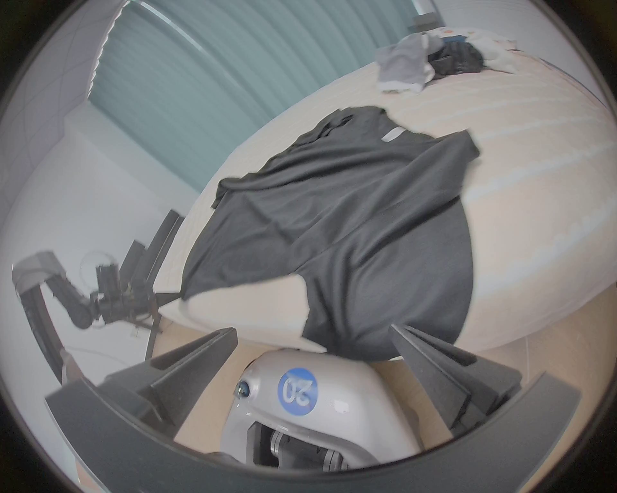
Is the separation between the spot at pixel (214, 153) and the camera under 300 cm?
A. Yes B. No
A. Yes
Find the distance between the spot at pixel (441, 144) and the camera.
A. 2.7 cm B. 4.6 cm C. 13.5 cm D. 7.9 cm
C. 13.5 cm
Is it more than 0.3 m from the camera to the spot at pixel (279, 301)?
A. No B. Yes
A. No
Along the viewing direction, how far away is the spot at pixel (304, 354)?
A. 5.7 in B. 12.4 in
B. 12.4 in
